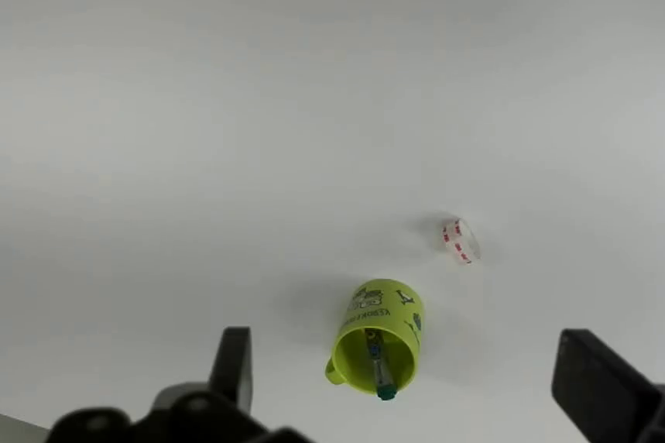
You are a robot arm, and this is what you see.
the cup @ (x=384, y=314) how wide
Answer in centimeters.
7.9 centimeters.
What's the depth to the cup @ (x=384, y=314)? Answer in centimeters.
55.9 centimeters.
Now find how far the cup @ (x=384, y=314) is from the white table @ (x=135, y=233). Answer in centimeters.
31.8 centimeters.
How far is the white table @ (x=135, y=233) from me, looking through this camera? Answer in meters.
0.681 meters.
